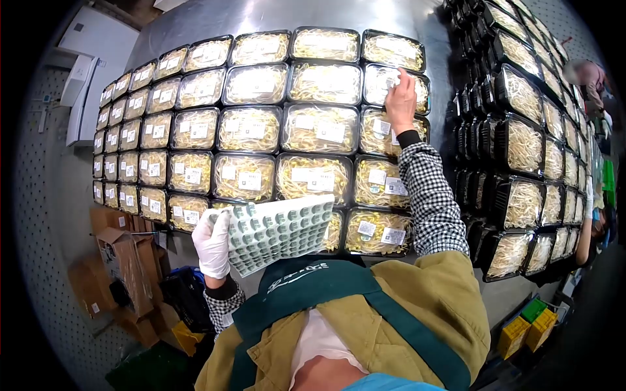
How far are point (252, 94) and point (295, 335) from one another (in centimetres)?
52.4

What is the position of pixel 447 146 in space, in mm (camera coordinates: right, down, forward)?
(408, -172, 562)

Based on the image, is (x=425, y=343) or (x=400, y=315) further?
(x=400, y=315)

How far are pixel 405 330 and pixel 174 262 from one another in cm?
227.0

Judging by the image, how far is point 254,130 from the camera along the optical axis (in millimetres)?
459

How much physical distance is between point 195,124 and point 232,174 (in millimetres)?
198

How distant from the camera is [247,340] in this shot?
0.222 m

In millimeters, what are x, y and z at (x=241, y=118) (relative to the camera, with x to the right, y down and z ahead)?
(-211, -205, 459)

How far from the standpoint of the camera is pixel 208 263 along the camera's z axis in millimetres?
269

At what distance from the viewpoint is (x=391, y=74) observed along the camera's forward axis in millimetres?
431

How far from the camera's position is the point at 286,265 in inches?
21.52

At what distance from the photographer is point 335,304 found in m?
0.244

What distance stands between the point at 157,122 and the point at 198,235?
0.505 metres

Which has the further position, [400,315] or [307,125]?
[307,125]

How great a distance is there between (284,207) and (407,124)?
31.5 centimetres

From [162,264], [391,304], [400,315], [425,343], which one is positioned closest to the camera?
[425,343]

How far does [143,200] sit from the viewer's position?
0.502 meters

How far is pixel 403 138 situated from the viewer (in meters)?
0.405

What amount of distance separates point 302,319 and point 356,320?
3.37 inches

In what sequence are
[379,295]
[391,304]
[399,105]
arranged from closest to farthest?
[391,304] < [379,295] < [399,105]

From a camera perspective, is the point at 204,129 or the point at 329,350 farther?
the point at 204,129

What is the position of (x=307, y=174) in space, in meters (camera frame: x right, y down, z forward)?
(-0.038, -0.055, 0.466)

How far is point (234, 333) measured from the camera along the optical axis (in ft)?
0.764
